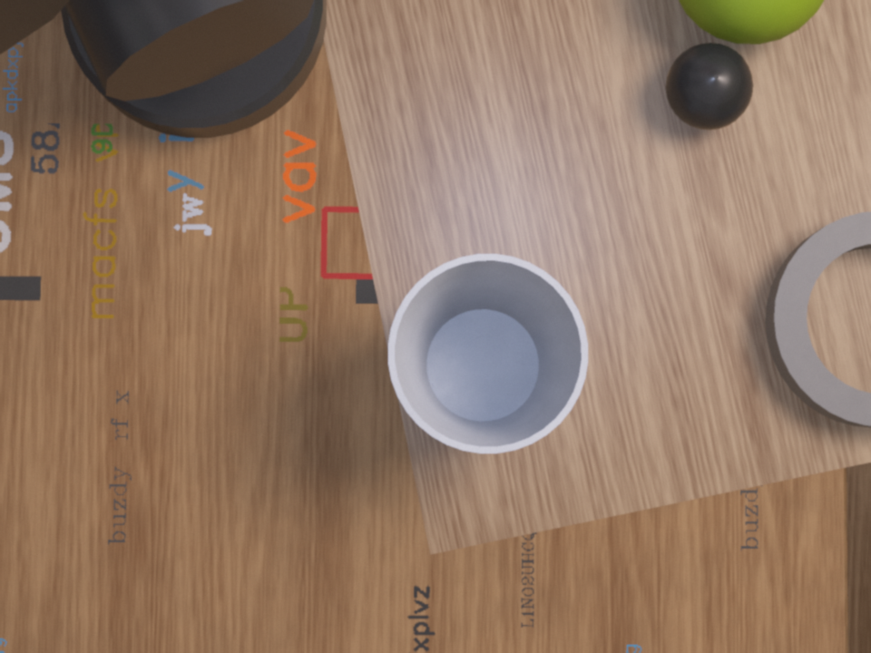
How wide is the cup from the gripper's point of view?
9.0 centimeters
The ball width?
4.3 centimeters
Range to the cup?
88.3 centimeters
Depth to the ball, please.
85.3 centimeters
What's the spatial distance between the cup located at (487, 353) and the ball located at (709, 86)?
17.4 centimeters
